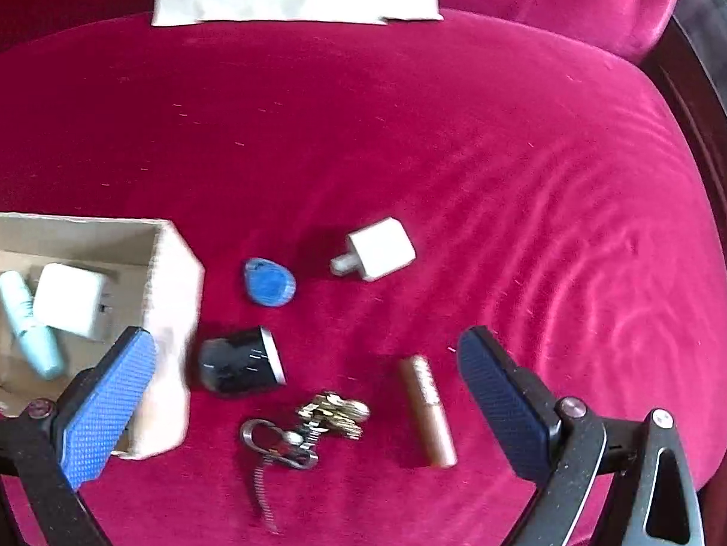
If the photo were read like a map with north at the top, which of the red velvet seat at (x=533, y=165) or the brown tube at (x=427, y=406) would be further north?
The red velvet seat.
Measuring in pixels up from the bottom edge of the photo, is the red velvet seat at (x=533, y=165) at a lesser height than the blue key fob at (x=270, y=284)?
No.
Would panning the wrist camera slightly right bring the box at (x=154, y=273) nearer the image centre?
No.
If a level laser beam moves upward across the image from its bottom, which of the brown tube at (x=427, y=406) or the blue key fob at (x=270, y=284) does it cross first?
The brown tube.
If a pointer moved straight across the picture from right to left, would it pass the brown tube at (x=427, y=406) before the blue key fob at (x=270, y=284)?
Yes.
